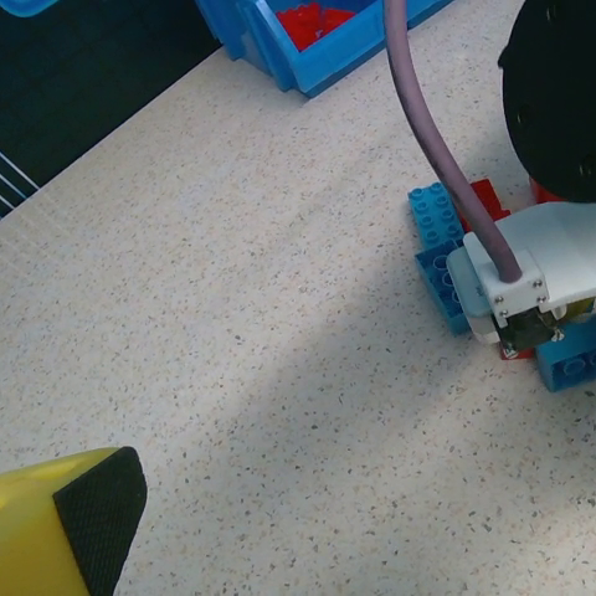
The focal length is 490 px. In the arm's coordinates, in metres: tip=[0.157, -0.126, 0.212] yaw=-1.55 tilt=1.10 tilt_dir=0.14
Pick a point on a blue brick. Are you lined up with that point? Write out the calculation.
Blue brick: at (595, 348)
Going straight down, the gripper lands at: (467, 576)
Gap right in the picture ≈ 0.087 m
Gap up in the picture ≈ 0.112 m
Picture right, in the arm's axes = (cos(yaw), sin(yaw)) = (cos(-1.55), sin(-1.55)) = (0.021, -1.000)
Picture up, in the arm's axes = (-sin(yaw), cos(yaw)) = (1.000, 0.021)
Move = gap right * picture right + gap up * picture up = 0.087 * (0.021, -1.000) + 0.112 * (1.000, 0.021) = (0.114, -0.085) m
New position = tip + move = (0.157, -0.126) + (0.114, -0.085) = (0.271, -0.211) m
Distance to move = sqrt(0.114^2 + (-0.085)^2) = 0.142 m
Lined up (within 0.02 m)? 0.142 >= 0.02, so no
